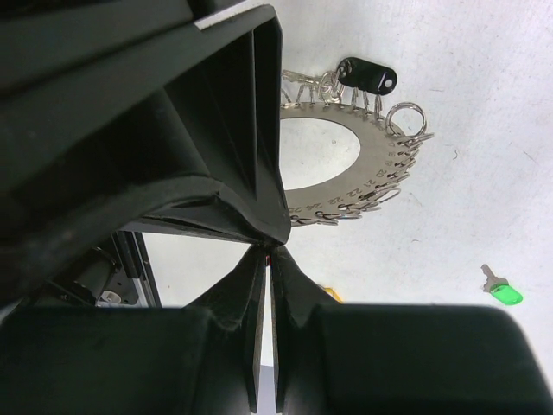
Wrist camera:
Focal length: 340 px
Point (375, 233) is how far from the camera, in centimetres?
It's about 36.9cm away.
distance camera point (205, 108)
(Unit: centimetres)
Roughly 8.6cm.
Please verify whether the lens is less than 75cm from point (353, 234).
yes
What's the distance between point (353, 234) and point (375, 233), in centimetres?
Roughly 2.3cm.
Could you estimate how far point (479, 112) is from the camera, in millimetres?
275mm or so.
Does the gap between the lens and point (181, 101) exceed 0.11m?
no
